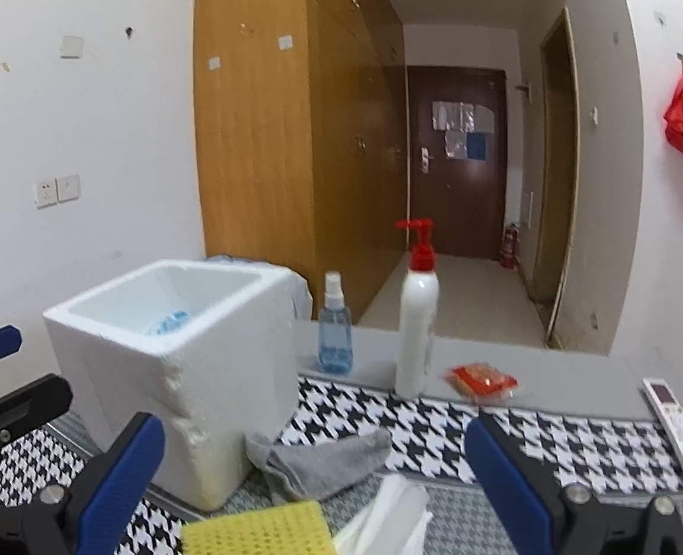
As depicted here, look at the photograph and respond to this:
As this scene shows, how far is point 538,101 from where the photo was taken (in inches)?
94.86

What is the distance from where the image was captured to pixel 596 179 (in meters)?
1.38

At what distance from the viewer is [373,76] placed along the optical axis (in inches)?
87.27

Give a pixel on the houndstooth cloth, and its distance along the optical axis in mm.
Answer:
(580, 442), 303 mm

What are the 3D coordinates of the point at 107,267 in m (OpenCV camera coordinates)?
(-0.864, -0.057, 1.151)

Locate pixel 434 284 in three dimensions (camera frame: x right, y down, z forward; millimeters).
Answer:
(98, 7, 372)

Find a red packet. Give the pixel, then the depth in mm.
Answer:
(482, 380), 393 mm

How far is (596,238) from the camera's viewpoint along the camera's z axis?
4.555 feet

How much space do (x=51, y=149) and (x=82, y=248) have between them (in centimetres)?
37.5

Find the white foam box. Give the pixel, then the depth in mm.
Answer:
[171,359], 195 mm

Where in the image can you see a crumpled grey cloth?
(319, 466)

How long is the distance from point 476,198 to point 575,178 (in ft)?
6.35

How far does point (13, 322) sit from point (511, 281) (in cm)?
342.5

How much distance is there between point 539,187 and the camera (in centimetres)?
257.5

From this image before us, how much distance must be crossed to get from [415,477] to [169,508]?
222 millimetres

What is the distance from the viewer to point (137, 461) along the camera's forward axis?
0.260 feet

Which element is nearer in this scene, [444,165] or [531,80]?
[531,80]

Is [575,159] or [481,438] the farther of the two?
[575,159]

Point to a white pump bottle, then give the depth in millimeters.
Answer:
(417, 324), 370 millimeters

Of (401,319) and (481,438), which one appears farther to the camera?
(401,319)

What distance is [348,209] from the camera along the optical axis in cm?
191.4

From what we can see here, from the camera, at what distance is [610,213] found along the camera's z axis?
3.996 feet

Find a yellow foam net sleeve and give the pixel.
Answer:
[257, 549]
